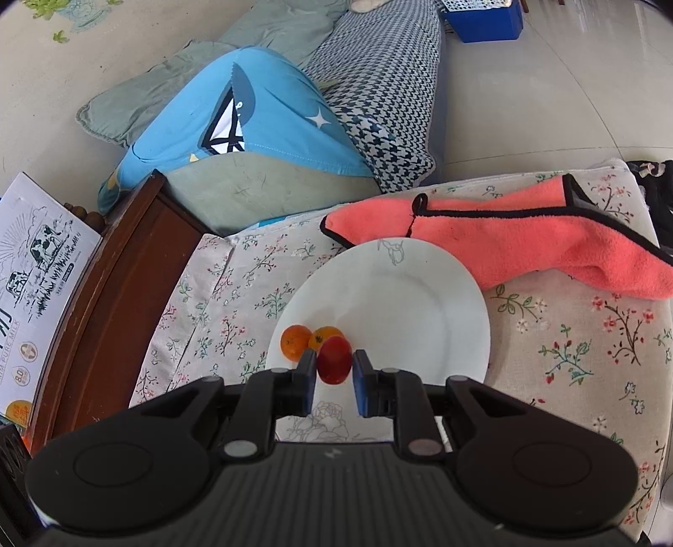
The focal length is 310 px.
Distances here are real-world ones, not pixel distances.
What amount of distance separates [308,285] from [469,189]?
0.623 ft

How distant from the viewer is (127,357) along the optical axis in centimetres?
39.1

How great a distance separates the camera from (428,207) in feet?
0.872

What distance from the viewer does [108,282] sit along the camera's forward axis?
1.238 feet

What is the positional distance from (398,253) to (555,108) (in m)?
0.878

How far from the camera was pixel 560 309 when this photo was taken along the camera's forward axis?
0.181 m

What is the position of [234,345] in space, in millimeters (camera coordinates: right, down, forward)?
(-115, 73, 356)

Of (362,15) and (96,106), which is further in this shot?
(362,15)

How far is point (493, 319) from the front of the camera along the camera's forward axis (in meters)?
0.208

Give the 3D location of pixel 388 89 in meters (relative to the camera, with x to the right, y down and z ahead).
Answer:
(0.106, -0.362, 0.497)

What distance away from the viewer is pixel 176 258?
1.582 ft

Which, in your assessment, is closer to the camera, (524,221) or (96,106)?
(524,221)

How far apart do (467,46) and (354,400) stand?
1.679 metres

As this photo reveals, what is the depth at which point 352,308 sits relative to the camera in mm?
279

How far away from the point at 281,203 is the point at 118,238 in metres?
0.253

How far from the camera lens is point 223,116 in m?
0.313

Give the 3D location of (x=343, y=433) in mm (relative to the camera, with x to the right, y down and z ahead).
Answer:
(9, 114, 219)

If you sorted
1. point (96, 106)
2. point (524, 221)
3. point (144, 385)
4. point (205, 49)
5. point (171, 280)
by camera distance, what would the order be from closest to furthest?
point (524, 221) < point (144, 385) < point (171, 280) < point (96, 106) < point (205, 49)

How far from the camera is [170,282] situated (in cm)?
46.9

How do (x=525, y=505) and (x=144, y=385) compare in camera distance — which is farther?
(x=144, y=385)

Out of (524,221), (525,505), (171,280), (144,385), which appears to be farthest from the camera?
(171,280)

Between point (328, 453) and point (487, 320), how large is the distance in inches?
6.59

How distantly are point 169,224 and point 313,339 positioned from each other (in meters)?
0.369
